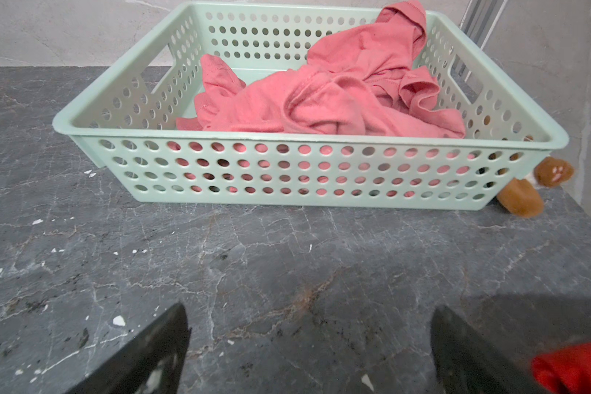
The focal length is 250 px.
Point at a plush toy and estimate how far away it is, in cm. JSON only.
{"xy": [520, 198], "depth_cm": 20.4}
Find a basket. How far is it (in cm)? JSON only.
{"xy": [169, 164], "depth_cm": 17.7}
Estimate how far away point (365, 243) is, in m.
0.200
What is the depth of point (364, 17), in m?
0.322
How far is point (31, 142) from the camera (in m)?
0.263
